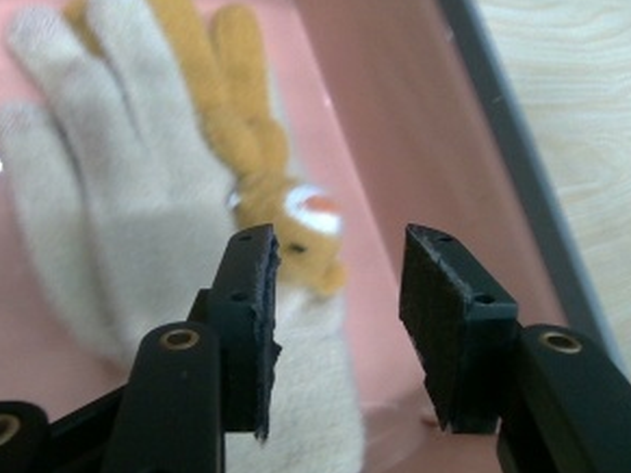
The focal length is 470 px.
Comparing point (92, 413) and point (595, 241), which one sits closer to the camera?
point (92, 413)

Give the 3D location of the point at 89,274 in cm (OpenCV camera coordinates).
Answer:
(-6.8, 1.2, 14.0)

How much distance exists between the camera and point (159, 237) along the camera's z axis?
0.461 ft

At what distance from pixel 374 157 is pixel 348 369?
10.2cm

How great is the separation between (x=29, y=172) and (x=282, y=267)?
8.8cm

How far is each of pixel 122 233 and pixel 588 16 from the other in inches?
16.32

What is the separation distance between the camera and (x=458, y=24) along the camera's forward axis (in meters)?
0.174

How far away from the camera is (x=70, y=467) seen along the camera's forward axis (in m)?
0.060

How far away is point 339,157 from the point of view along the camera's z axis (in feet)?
0.770

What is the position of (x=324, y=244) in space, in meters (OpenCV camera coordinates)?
(0.003, 0.003, 0.159)

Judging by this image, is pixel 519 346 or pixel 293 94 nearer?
pixel 519 346

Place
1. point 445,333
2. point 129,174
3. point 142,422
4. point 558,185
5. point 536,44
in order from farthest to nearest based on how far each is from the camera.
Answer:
point 536,44, point 558,185, point 129,174, point 445,333, point 142,422

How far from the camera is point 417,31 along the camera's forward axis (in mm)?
188

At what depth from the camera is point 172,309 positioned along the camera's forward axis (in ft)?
0.446

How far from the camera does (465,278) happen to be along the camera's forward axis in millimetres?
79

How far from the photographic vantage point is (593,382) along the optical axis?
61 millimetres

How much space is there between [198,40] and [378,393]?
0.169 metres

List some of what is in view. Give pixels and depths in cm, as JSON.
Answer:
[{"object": "cream knit glove", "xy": [100, 211], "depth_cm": 14.0}]
